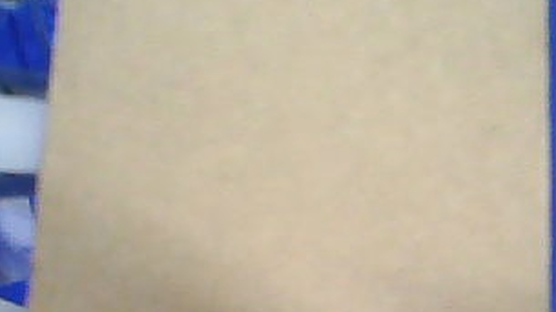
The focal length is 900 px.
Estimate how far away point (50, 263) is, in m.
0.091
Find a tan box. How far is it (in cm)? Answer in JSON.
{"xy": [290, 177], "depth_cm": 8.9}
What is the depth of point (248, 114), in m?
0.090
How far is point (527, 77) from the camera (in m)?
0.090
